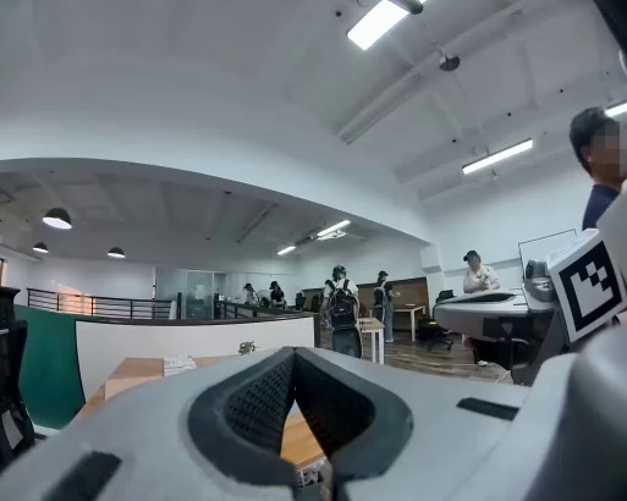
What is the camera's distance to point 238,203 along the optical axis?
437.4 centimetres

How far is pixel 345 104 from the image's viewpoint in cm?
221.0

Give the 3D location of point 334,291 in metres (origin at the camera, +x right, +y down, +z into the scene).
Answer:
(0.234, 0.453, 2.013)

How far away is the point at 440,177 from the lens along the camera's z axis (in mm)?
3451

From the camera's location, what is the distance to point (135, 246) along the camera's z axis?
4136 millimetres

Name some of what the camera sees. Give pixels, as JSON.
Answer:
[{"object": "table", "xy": [135, 374]}]

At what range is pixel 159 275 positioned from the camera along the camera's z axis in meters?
4.798

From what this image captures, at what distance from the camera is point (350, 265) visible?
5724 millimetres

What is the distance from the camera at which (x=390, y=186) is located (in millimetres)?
3278

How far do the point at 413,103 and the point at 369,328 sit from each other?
311.6cm

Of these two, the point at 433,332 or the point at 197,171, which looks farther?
the point at 433,332

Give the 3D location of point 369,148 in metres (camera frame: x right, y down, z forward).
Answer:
(0.976, -1.723, 2.875)

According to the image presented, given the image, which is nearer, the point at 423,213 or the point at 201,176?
the point at 201,176

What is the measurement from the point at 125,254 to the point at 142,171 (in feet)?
17.006

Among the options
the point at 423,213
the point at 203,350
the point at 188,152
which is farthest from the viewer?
the point at 423,213

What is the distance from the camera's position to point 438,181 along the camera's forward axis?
11.737 ft

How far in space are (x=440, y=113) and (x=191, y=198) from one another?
17.130 ft

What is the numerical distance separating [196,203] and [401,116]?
15.390 ft
